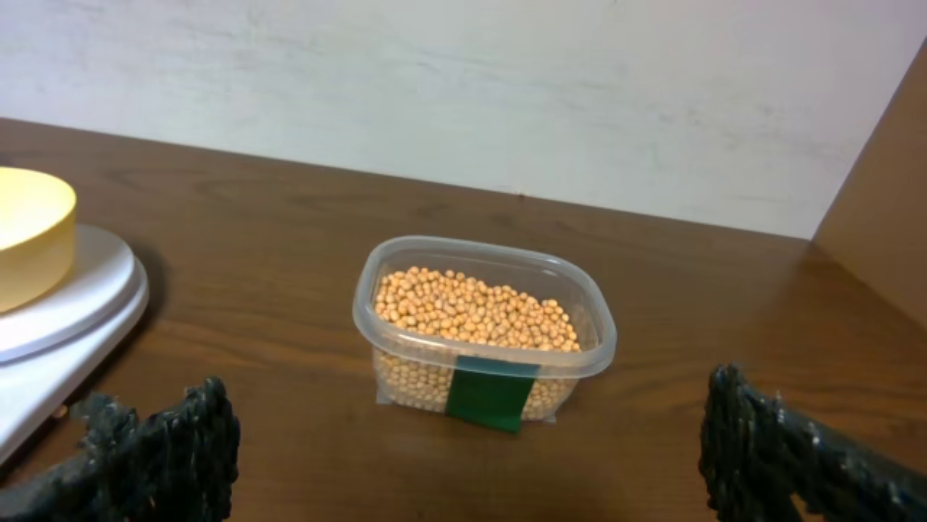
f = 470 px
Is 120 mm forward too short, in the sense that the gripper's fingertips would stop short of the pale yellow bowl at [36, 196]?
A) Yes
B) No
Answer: A)
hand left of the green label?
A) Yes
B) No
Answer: A)
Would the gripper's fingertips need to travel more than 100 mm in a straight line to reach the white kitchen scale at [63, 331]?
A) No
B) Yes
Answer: B)
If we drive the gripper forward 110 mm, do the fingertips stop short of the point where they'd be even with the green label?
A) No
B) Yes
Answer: B)
